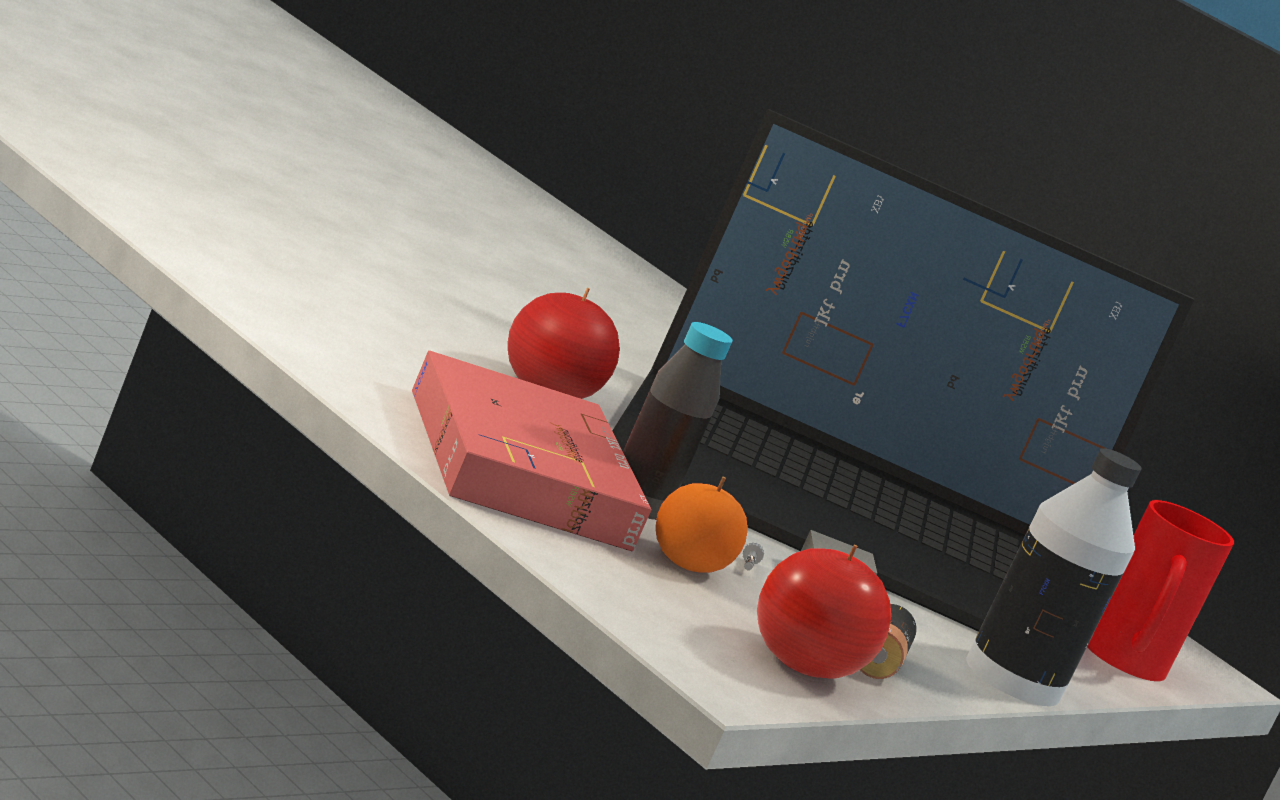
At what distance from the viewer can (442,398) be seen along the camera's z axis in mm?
2051

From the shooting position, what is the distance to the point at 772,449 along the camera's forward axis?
2.301m

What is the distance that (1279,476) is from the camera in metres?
2.493

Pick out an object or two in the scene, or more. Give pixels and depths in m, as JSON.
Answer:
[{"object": "laptop", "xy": [907, 364], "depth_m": 2.363}, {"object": "bottle", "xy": [1059, 585], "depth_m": 2.025}]

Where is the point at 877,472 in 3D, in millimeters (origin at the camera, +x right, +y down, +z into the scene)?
(182, 56, 2360)

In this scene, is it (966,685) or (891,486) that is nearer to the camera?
(966,685)

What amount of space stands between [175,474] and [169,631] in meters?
0.265

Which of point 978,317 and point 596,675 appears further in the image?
point 978,317

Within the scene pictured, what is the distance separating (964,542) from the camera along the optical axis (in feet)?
7.479

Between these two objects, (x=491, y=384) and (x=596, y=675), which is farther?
(x=491, y=384)

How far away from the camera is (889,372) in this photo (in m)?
2.364

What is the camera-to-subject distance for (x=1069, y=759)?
2.613m

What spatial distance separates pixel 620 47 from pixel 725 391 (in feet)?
2.339

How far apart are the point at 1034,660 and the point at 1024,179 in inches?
28.89

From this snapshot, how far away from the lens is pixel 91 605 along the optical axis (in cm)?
317.9

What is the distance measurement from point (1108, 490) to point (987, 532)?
0.307m

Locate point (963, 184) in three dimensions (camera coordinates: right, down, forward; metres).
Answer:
(0.286, -0.190, 2.716)

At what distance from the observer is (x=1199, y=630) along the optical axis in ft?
8.317
